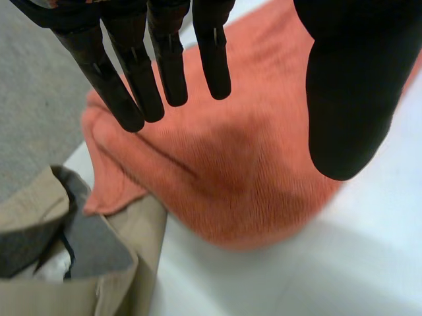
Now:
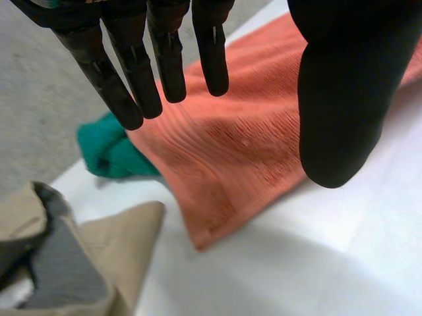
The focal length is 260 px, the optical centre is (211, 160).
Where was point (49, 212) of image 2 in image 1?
[70, 192]
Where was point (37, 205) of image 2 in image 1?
[59, 187]
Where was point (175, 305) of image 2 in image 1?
[188, 266]
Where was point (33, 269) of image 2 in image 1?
[67, 242]
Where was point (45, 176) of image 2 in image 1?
[59, 156]
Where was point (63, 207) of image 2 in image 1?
[81, 185]
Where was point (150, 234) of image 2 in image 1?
[162, 208]
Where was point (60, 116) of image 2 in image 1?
[63, 97]
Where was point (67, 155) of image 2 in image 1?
[75, 133]
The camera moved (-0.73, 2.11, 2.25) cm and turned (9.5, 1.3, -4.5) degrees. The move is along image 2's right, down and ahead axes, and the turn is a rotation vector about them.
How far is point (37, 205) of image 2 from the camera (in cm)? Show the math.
In image 1: (59, 187)
Lens distortion: small
Corrected for the turn = (59, 187) rotated by (-9.5, -1.3, 4.5) degrees = (43, 219)
Shift in y = 219 - 205 = 14 px
Pixels from centre = 219 - 160 = 59 px
Depth = (focal length * move down - pixels from centre * move ahead) / shift = (260 * 2.11 - 59 * 2.25) / 14 = (548.6 - 132.75) / 14 = 415.85 / 14 = 29.7 cm
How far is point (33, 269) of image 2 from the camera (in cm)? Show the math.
In image 1: (67, 242)
Lens distortion: small
Corrected for the turn = (67, 242) rotated by (-9.5, -1.3, 4.5) degrees = (41, 281)
Shift in y = 281 - 269 = 12 px
Pixels from centre = 281 - 160 = 121 px
Depth = (focal length * move down - pixels from centre * move ahead) / shift = (260 * 2.11 - 121 * 2.25) / 12 = (548.6 - 272.25) / 12 = 276.35 / 12 = 23.0 cm
